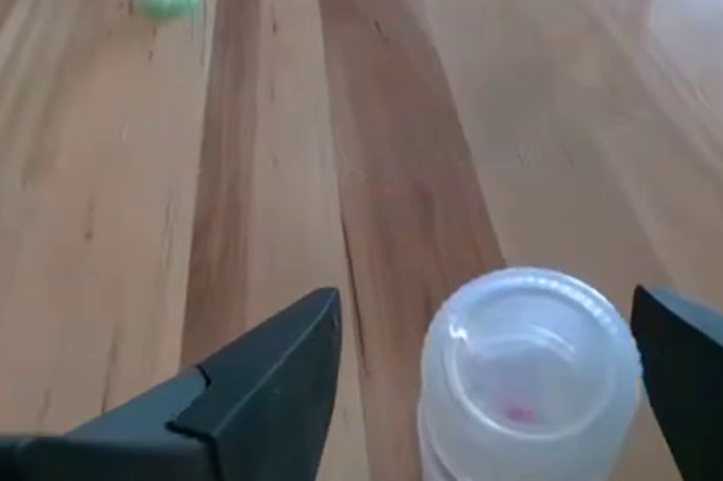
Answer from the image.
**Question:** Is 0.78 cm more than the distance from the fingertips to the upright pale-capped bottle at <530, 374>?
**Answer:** no

